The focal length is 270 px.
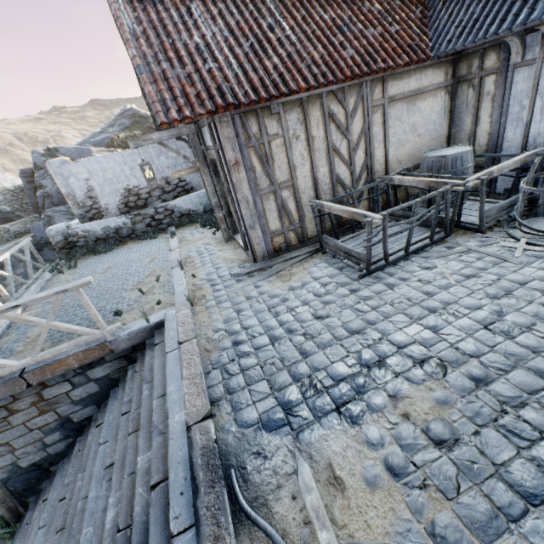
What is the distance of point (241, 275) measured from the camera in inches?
219

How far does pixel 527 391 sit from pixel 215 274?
16.9 feet

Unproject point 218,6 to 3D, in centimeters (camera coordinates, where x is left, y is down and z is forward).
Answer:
(103, -513, 526)

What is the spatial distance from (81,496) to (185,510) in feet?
9.09

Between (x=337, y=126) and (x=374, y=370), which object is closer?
(x=374, y=370)

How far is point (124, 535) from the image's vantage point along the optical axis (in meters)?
2.67

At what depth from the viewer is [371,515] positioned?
1967 mm

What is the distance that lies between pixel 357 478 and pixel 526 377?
6.11 feet

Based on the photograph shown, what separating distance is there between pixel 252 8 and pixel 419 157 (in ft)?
15.3

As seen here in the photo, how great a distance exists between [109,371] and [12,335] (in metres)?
2.65

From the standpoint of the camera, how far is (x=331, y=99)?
510cm

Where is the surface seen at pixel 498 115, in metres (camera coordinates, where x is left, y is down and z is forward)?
(-4.50, -3.11, 5.40)

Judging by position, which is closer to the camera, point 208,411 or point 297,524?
point 297,524

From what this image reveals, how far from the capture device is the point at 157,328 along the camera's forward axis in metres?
4.97

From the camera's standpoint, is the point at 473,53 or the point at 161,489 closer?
the point at 161,489

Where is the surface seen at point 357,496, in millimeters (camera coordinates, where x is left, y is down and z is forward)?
(-652, 1716, 2076)

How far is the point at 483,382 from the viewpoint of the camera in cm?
261

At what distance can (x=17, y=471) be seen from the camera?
5.17m

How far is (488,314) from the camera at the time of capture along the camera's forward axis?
3307mm

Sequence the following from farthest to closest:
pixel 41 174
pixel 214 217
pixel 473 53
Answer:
pixel 41 174
pixel 214 217
pixel 473 53

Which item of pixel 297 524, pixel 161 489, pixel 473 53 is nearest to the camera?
pixel 297 524

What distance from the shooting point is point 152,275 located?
6.83 m

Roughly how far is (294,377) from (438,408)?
1.43 meters
